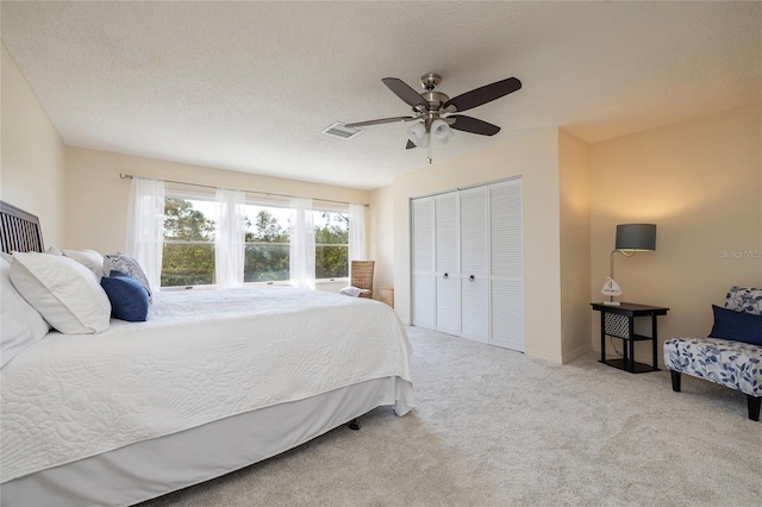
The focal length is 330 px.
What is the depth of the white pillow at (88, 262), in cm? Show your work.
Edge pixels: (62, 249), (101, 278)
Physical size ≈ 35.3 cm
Apparent size = sqrt((101 - 62)^2 + (278 - 249)^2) = 49 px
Distance from the camera = focal length * physical size / apparent size = 330 * 35.3 / 49 = 237.7 cm
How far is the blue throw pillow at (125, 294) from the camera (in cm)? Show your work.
Edge pixels: (107, 296), (149, 296)
Physical size ≈ 22.4 cm
Apparent size = 149 - 107 = 42 px
Distance from the camera = focal length * physical size / apparent size = 330 * 22.4 / 42 = 176.0 cm
